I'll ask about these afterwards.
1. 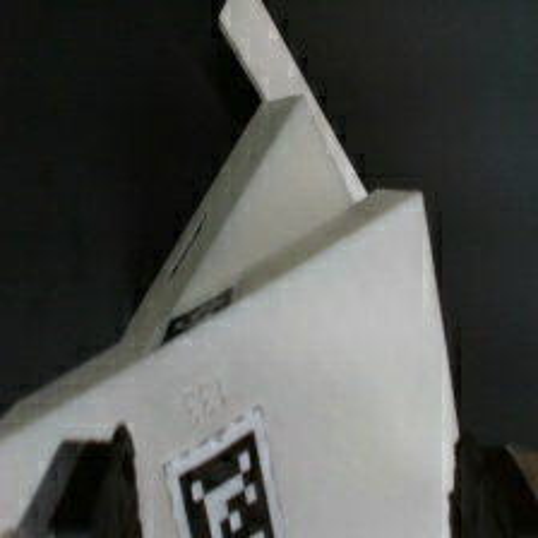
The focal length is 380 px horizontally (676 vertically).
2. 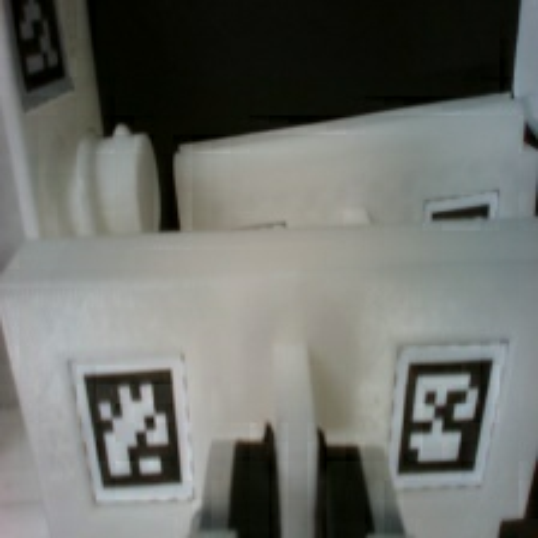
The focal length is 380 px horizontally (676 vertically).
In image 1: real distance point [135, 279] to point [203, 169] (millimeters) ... 62
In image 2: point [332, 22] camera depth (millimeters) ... 134
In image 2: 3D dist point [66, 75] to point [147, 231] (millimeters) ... 38
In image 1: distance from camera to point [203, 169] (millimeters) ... 251
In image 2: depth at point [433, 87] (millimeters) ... 139
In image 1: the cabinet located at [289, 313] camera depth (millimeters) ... 93
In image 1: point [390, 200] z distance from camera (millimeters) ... 102
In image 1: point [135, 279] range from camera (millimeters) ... 255
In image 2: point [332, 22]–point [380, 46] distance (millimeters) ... 18
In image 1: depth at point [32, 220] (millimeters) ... 244
